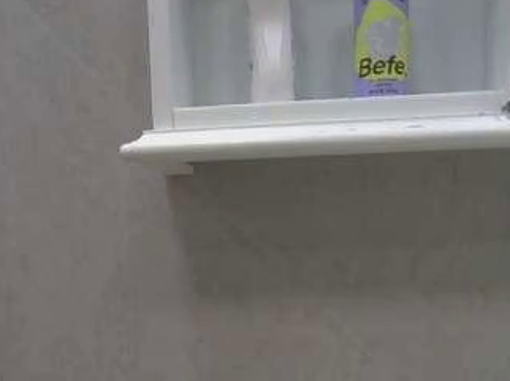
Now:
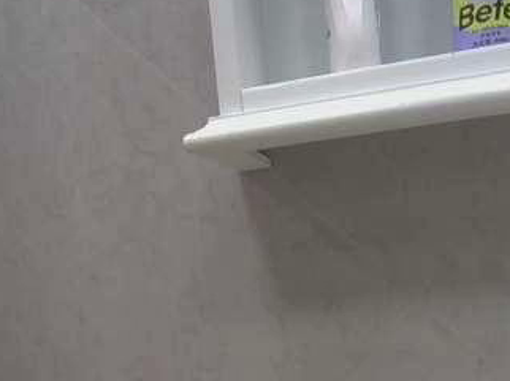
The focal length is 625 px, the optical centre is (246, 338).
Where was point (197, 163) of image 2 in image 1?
[126, 164]
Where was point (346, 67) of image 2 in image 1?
[265, 98]
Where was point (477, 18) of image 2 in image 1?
[373, 70]
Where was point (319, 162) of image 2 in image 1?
[237, 173]
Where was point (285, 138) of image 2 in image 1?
[210, 155]
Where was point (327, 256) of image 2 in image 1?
[240, 257]
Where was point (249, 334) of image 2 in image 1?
[167, 321]
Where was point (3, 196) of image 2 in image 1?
out of view
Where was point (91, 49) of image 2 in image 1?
[31, 48]
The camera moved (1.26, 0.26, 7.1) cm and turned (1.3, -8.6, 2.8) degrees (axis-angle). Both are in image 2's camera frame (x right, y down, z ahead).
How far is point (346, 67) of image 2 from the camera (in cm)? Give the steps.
In image 1: (265, 98)
Lens distortion: small
Without the rotation = (265, 98) rotated by (-1.3, 8.6, -2.8) degrees = (348, 108)
Shift in y = 108 - 67 = 41 px
Pixels from centre = 108 - 338 = -230 px
Depth = (focal length * move down - pixels from centre * move ahead) / shift = (625 * 0.26 - (-230) * 7.1) / 41 = (162.5 - (-1633)) / 41 = 1795.5 / 41 = 43.8 cm
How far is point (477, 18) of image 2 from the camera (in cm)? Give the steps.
In image 1: (373, 70)
Lens distortion: small
Without the rotation = (373, 70) rotated by (-1.3, 8.6, -2.8) degrees = (459, 68)
Shift in y = 68 - 18 = 50 px
Pixels from centre = 68 - 338 = -270 px
Depth = (focal length * move down - pixels from centre * move ahead) / shift = (625 * 0.26 - (-270) * 7.1) / 50 = (162.5 - (-1917)) / 50 = 2079.5 / 50 = 41.6 cm
